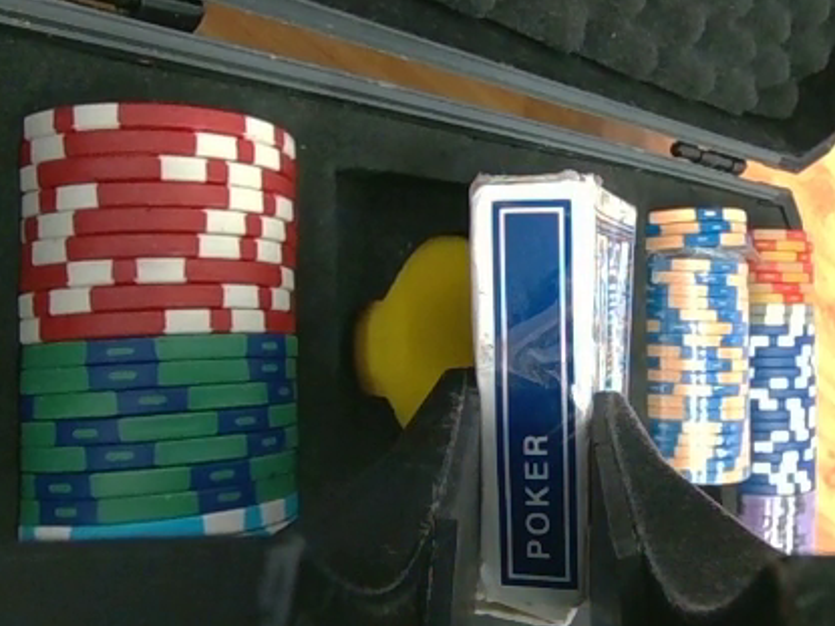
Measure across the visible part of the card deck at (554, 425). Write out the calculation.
True size ≈ 6.6 cm
Opposite edges: (554, 174), (554, 624)
Apparent size = 624 − 174 = 450 px
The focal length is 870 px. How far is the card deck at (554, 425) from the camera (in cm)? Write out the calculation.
Depth = focal length × true size / apparent size = 870 × 6.6 / 450 = 12.8 cm
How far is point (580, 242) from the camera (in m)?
0.13
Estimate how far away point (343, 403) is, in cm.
15.6
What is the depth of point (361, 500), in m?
0.09
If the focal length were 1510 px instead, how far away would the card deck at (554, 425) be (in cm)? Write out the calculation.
Depth = focal length × true size / apparent size = 1510 × 6.6 / 450 = 22.1 cm
